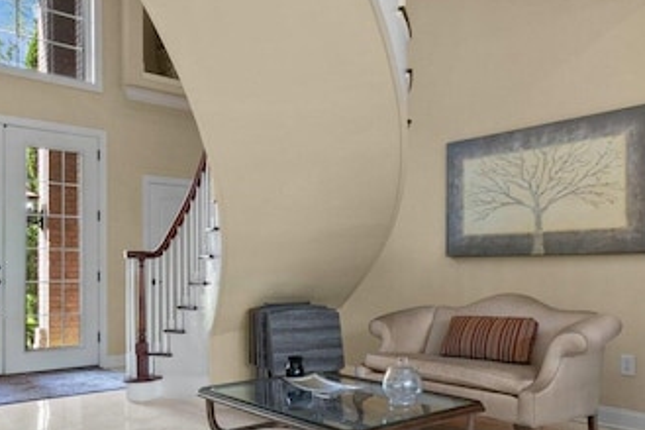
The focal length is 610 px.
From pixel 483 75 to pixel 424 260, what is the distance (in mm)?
1503

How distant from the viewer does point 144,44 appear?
6.88 m

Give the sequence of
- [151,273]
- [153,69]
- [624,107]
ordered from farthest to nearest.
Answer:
[153,69], [151,273], [624,107]

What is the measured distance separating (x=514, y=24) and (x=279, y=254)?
241 cm

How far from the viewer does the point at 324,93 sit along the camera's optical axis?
3.47m

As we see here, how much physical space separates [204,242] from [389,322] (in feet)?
5.07

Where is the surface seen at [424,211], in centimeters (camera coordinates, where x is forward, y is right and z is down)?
(517, 84, -1)

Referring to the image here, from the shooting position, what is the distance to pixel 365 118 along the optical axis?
3.66m

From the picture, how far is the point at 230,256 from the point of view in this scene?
416 centimetres

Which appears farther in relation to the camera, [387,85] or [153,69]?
[153,69]

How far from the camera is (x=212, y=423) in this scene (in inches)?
116

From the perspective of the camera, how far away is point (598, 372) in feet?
11.3

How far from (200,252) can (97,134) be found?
92.7 inches

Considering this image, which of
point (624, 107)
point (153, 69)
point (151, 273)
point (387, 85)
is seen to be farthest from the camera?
point (153, 69)

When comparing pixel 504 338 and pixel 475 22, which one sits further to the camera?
pixel 475 22

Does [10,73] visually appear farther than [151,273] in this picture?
Yes

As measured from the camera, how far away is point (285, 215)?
4124 mm

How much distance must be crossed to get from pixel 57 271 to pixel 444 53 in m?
4.14

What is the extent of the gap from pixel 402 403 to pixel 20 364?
439cm

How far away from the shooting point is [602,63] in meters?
4.23

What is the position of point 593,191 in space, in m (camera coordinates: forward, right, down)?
(4.13, 1.77, -0.14)

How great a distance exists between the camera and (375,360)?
4.00 metres

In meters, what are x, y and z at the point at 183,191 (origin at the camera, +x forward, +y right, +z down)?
(6.93, -1.60, -0.25)
